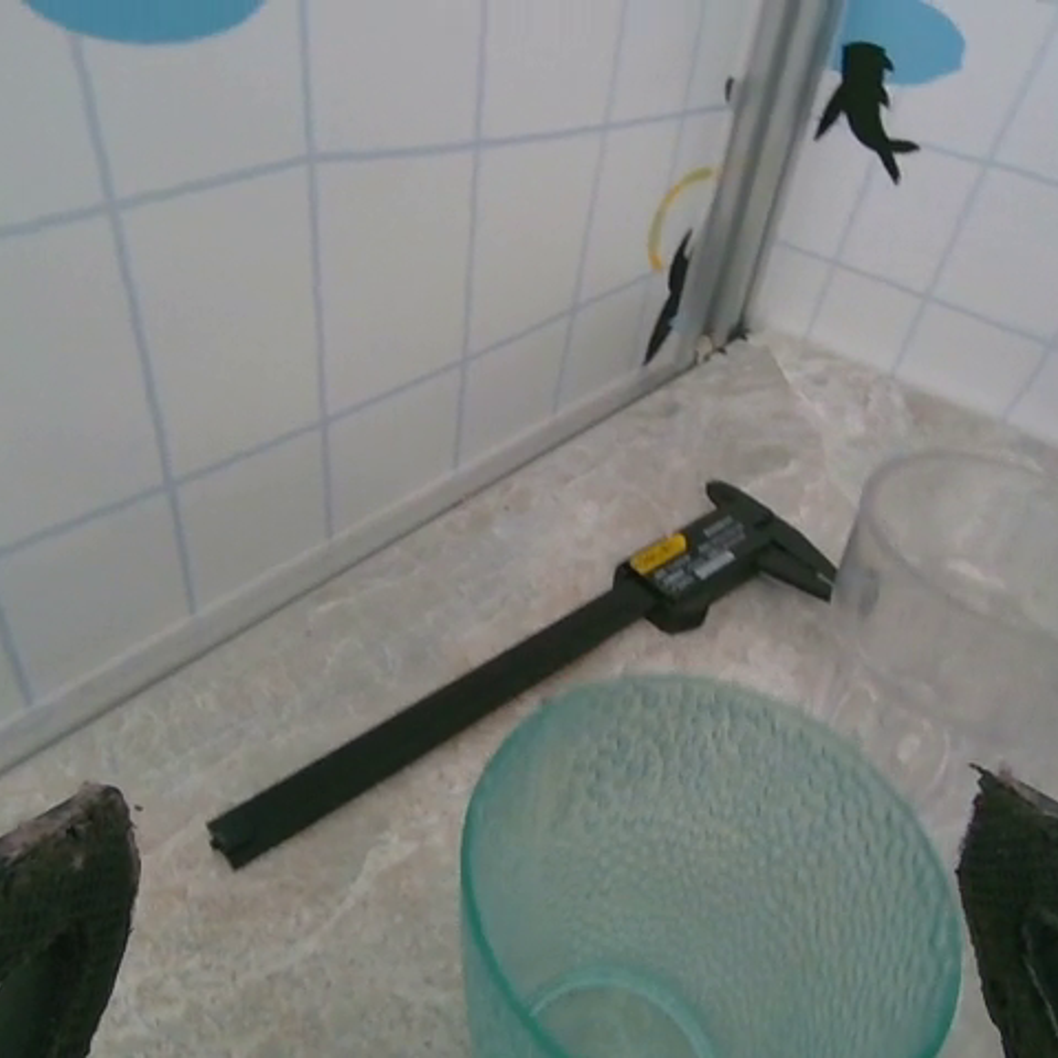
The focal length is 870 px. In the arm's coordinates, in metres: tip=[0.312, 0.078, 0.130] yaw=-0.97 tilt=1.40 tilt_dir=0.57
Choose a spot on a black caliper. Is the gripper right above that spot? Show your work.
Black caliper: at (521, 662)
Spot straight below the gripper: (519, 978)
Error right in the image ~ 0.007 m
Error up in the image ~ 0.143 m
Image right, in the arm's axes = (cos(yaw), sin(yaw)) = (cos(-0.97), sin(-0.97)) = (0.565, -0.825)
Image up, in the arm's axes = (-sin(yaw), cos(yaw)) = (0.825, 0.565)
Move = error right * image right + error up * image up = 0.007 * (0.565, -0.825) + 0.143 * (0.825, 0.565) = (0.122, 0.075) m
Target = tip + move = (0.312, 0.078) + (0.122, 0.075) = (0.434, 0.153) m
Distance to move = sqrt(0.122**2 + 0.075**2) = 0.143 m
Lined up (within 0.02 m)? 0.143 >= 0.02, so no
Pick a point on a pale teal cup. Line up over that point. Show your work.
Pale teal cup: at (708, 882)
Spot straight below the gripper: (519, 978)
Error right in the image ~ 0.047 m
Error up in the image ~ 0.047 m
Image right, in the arm's axes = (cos(yaw), sin(yaw)) = (cos(-0.97), sin(-0.97)) = (0.565, -0.825)
Image up, in the arm's axes = (-sin(yaw), cos(yaw)) = (0.825, 0.565)
Move = error right * image right + error up * image up = 0.047 * (0.565, -0.825) + 0.047 * (0.825, 0.565) = (0.065, -0.012) m
Target = tip + move = (0.312, 0.078) + (0.065, -0.012) = (0.377, 0.066) m
Distance to move = sqrt(0.065**2 + (-0.012)**2) = 0.066 m
Already lined up (within 0.02 m)? 0.066 >= 0.02, so no
